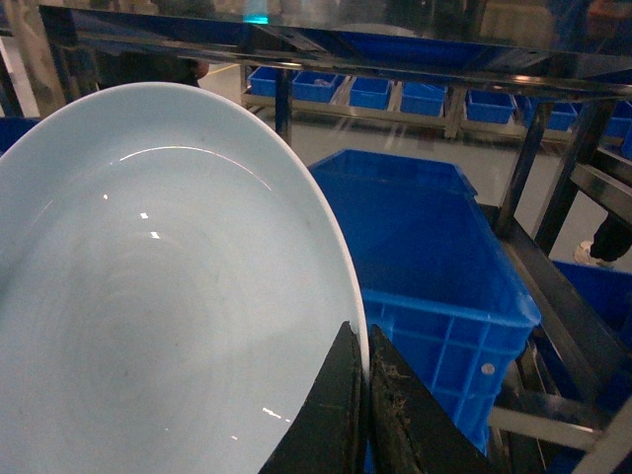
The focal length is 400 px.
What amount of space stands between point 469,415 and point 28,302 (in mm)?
325

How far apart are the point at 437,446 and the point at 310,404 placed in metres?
0.023

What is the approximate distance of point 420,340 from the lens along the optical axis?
322 millimetres

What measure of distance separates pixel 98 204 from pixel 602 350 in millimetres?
693

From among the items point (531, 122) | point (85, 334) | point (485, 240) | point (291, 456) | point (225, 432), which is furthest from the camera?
point (531, 122)

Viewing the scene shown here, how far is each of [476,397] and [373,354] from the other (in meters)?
0.289

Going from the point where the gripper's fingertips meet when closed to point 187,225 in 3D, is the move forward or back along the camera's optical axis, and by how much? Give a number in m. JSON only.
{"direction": "forward", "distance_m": 0.034}

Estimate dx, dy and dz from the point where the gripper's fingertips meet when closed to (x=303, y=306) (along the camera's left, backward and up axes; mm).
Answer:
(14, -12, 5)

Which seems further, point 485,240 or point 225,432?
point 485,240

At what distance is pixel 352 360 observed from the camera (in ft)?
0.269

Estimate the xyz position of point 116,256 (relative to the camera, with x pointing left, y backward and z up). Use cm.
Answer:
(7.3, -14.2, -0.4)

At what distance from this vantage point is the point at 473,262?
1.791 ft

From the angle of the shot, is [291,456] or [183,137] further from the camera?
[183,137]

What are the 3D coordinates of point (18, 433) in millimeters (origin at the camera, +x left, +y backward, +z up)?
(101, -134, -63)

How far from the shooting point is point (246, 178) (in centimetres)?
12.5

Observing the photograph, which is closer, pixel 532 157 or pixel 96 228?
pixel 96 228

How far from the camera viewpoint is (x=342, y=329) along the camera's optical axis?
0.296 ft

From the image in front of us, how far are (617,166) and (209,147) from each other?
103.7cm

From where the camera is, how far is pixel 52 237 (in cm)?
14.8

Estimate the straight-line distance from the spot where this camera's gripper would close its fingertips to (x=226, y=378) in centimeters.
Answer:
4.7

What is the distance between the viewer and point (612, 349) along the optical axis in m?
0.571

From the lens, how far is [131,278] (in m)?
0.139

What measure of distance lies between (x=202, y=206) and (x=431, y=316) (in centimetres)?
23.0

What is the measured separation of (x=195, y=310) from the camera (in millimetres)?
129

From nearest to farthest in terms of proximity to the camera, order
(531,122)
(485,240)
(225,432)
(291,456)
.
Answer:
(291,456) → (225,432) → (485,240) → (531,122)

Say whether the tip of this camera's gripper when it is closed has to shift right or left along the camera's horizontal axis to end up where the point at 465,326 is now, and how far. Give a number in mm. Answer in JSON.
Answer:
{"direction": "right", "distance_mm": 105}

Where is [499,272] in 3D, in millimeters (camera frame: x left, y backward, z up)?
(-188, -417, -28)
